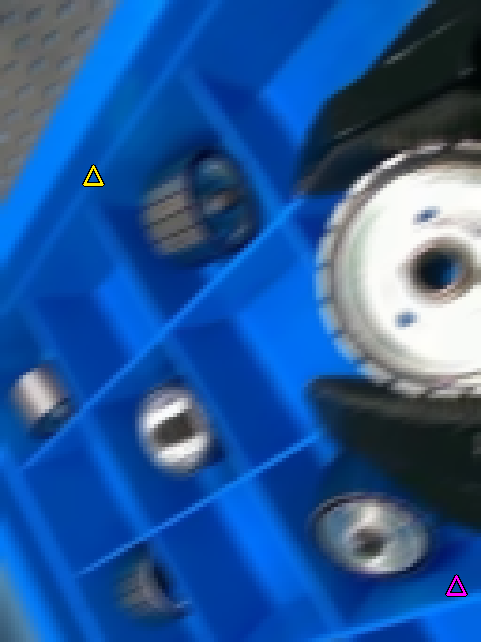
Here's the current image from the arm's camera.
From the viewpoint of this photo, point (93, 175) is 6.9 in away.
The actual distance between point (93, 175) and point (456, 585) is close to 6.1 in.
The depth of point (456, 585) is 5.3 in.
